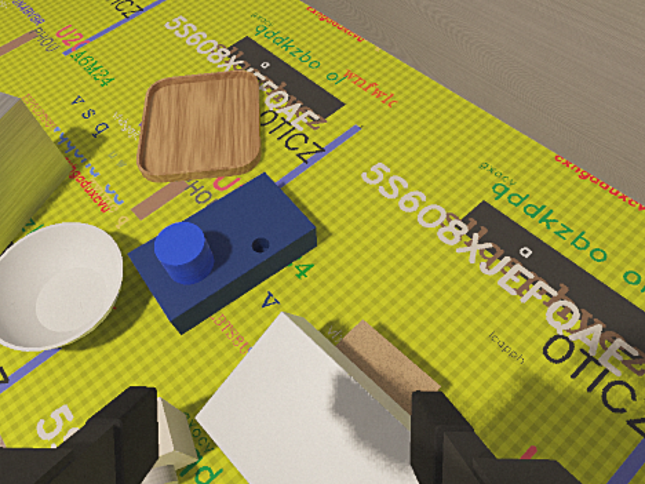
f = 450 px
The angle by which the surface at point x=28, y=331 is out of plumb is 45°.
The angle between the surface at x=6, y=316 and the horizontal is 54°.
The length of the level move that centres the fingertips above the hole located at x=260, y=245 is 19 cm.
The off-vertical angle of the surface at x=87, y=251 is 44°.
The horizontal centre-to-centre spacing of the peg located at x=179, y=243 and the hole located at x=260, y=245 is 6 cm.
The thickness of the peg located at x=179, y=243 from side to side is 4 cm.
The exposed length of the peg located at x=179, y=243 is 3 cm.
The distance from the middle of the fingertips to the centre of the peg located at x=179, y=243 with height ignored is 20 cm.
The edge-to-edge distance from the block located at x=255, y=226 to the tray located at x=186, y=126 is 4 cm.
